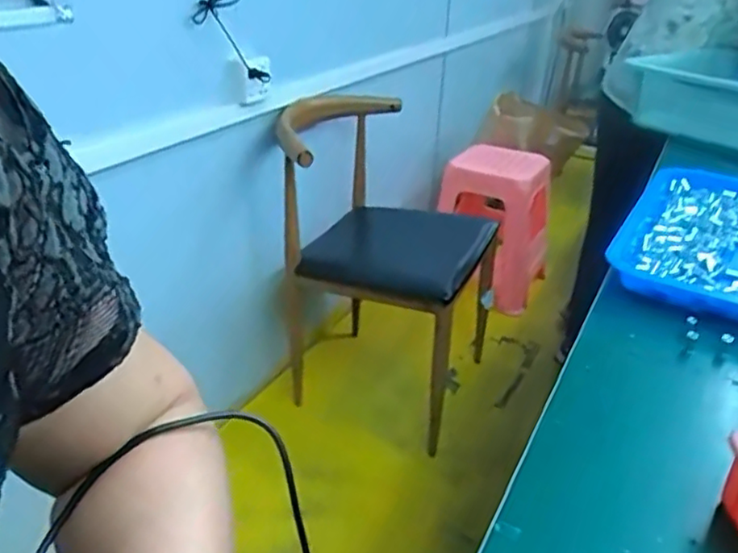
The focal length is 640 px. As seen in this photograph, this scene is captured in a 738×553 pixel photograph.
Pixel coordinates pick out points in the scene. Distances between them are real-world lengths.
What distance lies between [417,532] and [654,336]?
989 millimetres

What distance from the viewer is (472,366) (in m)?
1.940

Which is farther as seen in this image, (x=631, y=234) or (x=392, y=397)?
(x=392, y=397)

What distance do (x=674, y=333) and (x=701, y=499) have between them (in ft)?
0.647

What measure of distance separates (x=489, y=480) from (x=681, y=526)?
1.126m

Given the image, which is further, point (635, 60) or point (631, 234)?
point (635, 60)

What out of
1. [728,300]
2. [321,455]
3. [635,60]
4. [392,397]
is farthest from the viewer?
[392,397]

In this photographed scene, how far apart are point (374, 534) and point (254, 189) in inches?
32.75

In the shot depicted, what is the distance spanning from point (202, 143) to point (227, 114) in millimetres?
195

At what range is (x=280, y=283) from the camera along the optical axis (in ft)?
5.119

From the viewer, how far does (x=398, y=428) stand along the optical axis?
174.4cm

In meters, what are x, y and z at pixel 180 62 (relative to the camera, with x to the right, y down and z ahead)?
(-0.363, -0.412, 1.249)

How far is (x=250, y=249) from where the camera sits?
1560 millimetres

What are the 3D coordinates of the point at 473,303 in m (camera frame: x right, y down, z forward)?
(0.310, 0.080, 1.893)

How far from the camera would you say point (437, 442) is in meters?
1.636

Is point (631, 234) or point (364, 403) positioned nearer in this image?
point (631, 234)

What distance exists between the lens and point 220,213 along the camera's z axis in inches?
60.96

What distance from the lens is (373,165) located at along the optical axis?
270.6 cm

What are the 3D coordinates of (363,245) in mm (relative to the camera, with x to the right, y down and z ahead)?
(-16, -93, 1923)

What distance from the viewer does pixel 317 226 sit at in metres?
1.950

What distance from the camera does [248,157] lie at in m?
1.494

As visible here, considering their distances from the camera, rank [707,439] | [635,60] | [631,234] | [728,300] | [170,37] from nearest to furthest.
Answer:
[707,439] < [728,300] < [631,234] < [170,37] < [635,60]

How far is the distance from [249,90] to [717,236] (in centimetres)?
98.4
